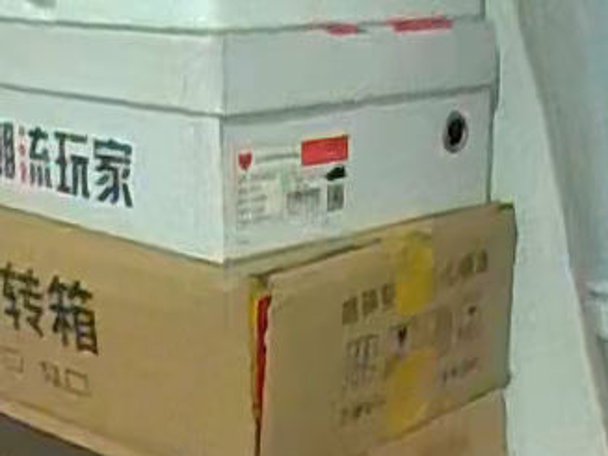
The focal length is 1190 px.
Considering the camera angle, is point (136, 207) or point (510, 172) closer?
point (136, 207)

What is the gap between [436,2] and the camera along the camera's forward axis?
0.705 metres

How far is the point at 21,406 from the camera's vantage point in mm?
738

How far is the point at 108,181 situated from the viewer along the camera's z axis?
2.170 feet

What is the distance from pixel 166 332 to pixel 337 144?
138 mm

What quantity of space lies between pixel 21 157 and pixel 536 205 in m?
0.342

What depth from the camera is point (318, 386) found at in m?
0.644

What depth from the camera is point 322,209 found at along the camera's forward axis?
665mm

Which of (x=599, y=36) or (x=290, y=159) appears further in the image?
(x=599, y=36)

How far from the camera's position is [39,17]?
655mm

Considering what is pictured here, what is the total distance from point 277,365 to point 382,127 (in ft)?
0.493

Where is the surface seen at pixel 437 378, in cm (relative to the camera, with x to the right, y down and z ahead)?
(8.2, 9.2, 73.0)

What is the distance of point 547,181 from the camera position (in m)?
0.804

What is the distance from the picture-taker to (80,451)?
0.719 m

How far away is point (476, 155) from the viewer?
765 millimetres

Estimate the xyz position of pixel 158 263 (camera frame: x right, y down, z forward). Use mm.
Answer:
(-76, 18, 620)

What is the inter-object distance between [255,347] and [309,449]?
3.34 inches

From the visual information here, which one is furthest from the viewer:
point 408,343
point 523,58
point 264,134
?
point 523,58

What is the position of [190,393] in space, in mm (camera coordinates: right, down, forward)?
(-62, 90, 649)

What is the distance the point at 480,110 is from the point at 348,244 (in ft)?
0.530

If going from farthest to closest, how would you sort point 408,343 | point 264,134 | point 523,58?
point 523,58 > point 408,343 > point 264,134

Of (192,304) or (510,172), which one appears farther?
(510,172)

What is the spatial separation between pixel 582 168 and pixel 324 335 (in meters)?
0.248
